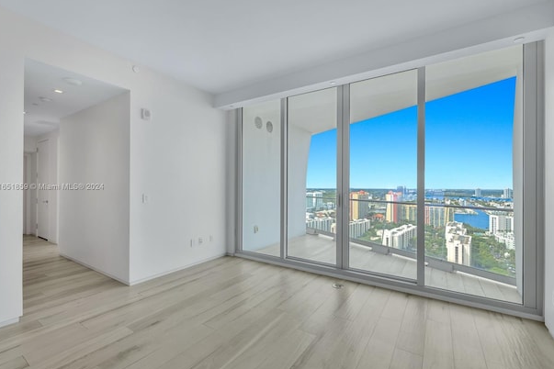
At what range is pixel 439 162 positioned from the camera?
9.49 feet

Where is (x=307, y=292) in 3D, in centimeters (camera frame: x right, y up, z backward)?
(37, -130, -302)

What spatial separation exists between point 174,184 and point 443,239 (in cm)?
363

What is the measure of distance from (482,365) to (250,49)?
358 cm

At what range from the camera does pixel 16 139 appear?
2.39 m

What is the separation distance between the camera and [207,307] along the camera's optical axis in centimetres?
266

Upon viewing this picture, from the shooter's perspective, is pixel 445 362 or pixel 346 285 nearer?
pixel 445 362

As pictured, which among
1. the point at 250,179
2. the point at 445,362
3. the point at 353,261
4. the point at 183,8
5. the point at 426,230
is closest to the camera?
the point at 445,362

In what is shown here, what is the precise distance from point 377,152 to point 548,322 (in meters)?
2.26

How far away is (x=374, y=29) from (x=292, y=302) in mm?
3000

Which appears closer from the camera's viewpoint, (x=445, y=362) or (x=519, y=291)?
(x=445, y=362)

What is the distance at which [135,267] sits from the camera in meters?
3.29

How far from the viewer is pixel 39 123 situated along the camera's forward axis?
502cm

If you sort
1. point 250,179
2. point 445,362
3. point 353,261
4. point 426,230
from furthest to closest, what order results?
point 250,179
point 353,261
point 426,230
point 445,362

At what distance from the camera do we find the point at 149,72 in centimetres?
350

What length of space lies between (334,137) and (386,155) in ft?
2.49

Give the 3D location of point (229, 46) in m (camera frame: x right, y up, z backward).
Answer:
(-0.54, 1.58, -2.91)

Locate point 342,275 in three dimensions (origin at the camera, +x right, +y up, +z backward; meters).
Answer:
(0.90, -1.26, -3.45)

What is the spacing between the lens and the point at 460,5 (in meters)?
2.21

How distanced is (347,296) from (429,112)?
2.36 meters

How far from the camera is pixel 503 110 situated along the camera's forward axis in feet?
8.57

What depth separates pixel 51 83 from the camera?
3.09 metres

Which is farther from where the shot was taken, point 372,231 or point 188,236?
point 188,236
